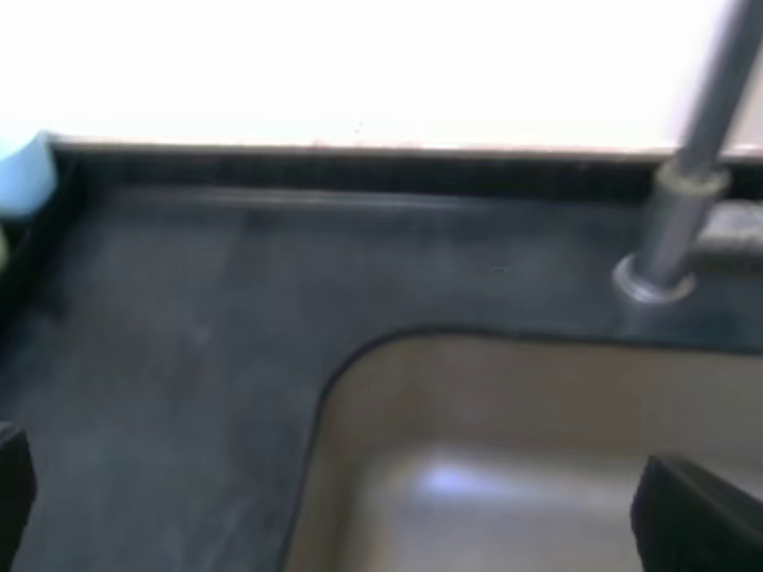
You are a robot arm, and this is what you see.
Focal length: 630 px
Would the gripper have to move left or right to meet the faucet at column 655, row 281?
a) left
b) right
Answer: b
What forward advance puts the fingertips level with the faucet at column 655, row 281?
a) 0.809 metres
b) 0.304 metres
c) 1.321 metres
d) 0.496 metres
Answer: b
